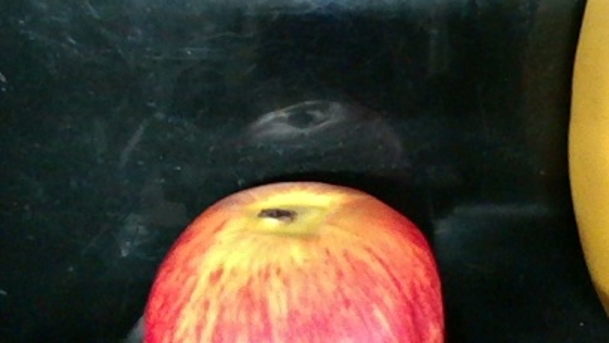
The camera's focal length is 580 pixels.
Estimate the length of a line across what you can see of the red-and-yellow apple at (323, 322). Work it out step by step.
Actual size ~ 6.5 cm
Endpoints: (145, 322), (444, 322)
Size in the image = 444 - 145 = 299 px
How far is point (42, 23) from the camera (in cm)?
14.5
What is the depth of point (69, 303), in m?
0.171
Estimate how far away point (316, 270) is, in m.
0.118
